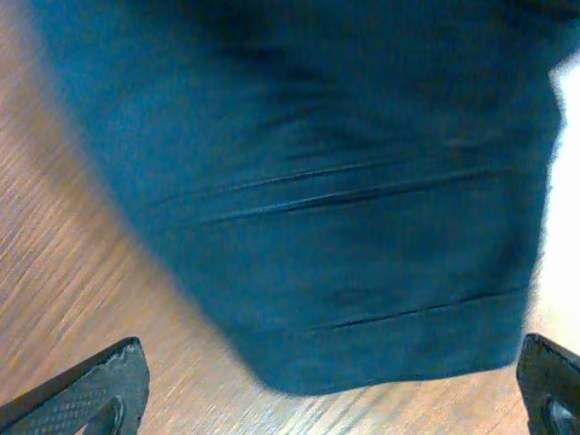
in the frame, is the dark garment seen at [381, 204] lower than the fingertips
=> No
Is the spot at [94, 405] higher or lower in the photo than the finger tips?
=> Lower
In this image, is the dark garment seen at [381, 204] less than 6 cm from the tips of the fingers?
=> No
